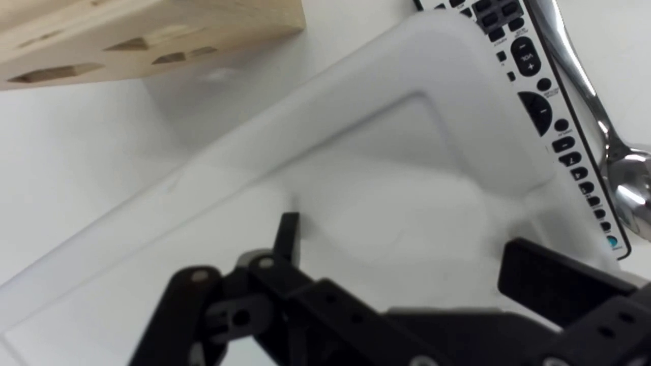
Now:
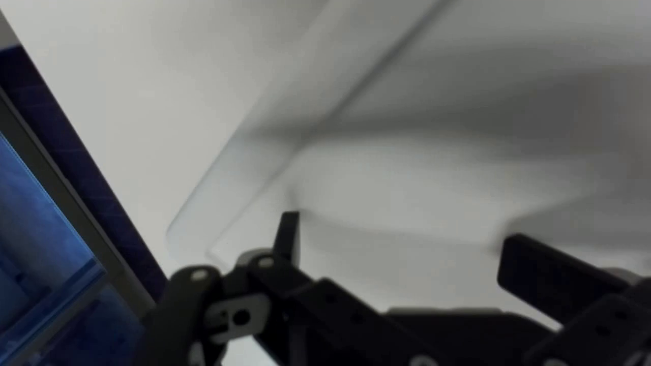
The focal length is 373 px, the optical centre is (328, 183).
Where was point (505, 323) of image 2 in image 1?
on the gripper
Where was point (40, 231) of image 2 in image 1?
out of view
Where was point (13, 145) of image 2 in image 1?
out of view
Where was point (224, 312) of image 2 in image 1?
on the gripper
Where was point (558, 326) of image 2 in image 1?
on the gripper
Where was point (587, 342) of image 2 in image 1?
on the gripper
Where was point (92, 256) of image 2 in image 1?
out of view
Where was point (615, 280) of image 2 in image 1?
on the gripper
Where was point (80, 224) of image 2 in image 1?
out of view
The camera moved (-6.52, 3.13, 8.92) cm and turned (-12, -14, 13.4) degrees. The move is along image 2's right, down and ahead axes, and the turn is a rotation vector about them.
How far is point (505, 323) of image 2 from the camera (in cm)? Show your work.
Same point in image 1: it moves with the camera, so can't triangulate
Depth by eye ≈ 9.3 cm
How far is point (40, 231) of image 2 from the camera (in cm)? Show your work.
Same point in image 1: out of view, so can't triangulate
Depth by eye ≈ 228.1 cm
